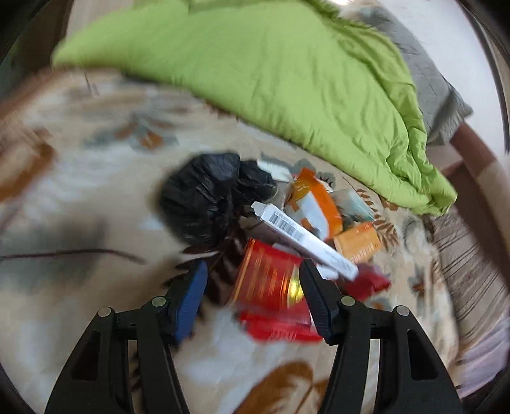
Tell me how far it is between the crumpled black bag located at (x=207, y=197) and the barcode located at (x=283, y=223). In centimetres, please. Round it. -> Just about 6cm.
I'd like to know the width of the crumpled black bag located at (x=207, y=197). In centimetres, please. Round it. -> I'd say 8cm.
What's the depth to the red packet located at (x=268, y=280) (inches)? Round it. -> 5in from the camera.
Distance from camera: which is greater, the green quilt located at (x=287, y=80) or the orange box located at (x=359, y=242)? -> The green quilt is further away.
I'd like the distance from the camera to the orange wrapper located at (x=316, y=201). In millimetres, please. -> Roughly 182mm.
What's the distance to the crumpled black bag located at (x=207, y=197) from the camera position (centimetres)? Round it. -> Its depth is about 14cm.
